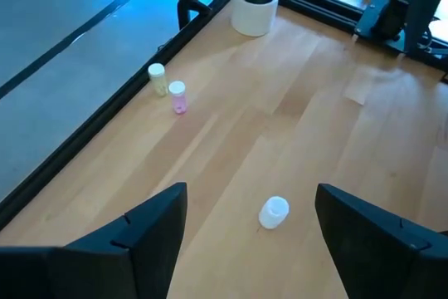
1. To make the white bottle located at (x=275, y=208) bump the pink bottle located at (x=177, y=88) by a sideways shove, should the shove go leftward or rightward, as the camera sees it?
leftward
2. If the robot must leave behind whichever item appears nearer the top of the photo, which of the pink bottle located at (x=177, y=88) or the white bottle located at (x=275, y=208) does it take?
the white bottle
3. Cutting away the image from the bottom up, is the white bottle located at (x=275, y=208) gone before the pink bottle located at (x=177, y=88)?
yes
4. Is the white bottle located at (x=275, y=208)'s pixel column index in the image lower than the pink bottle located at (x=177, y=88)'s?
no
